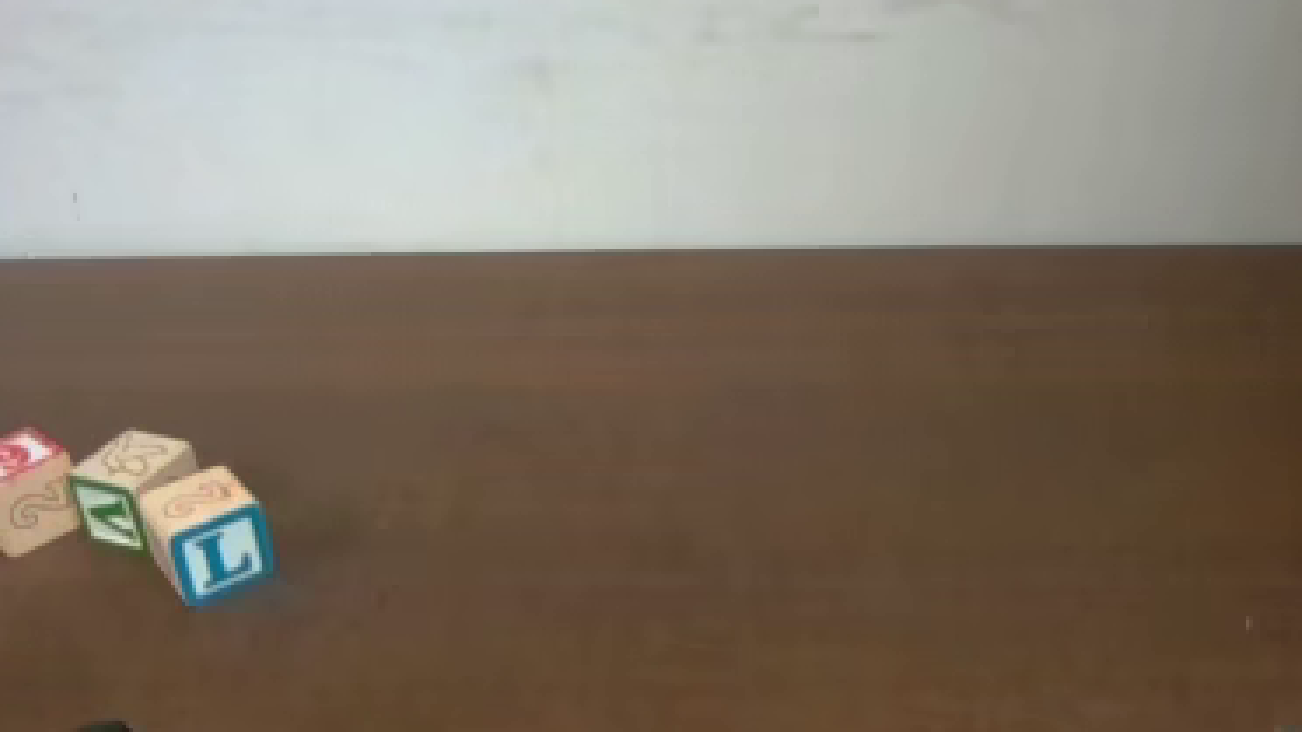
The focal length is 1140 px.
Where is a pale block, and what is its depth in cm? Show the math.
Location: (19, 467)
Edges: (0, 438), (47, 539)
Size in pixels = √((47 - 0)² + (539 - 438)²) = 111 px
Actual size ≈ 4.1 cm
Distance = focal length · actual size / size in pixels = 1140 · 4.1 / 111 = 42.1 cm
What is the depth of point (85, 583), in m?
0.39
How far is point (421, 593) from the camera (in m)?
0.38
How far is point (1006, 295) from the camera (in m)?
0.58
